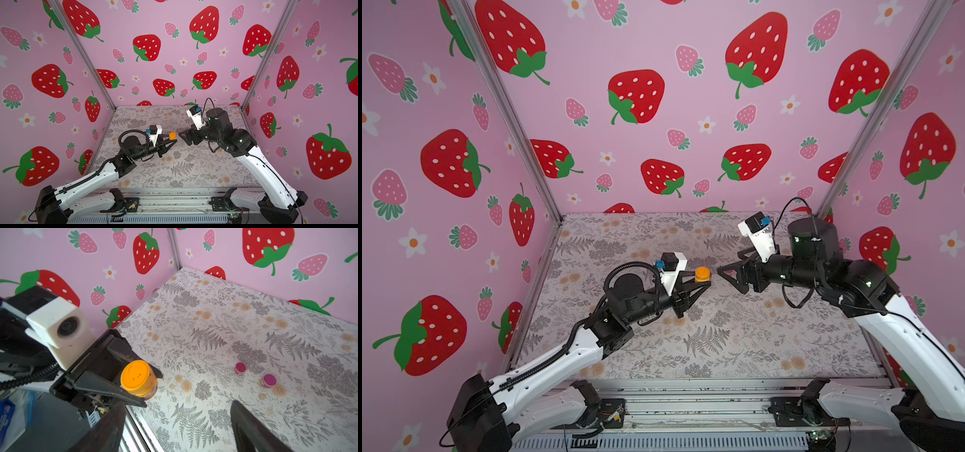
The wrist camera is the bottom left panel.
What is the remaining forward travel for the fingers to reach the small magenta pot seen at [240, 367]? ~27.3 cm
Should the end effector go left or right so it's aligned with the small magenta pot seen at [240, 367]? right
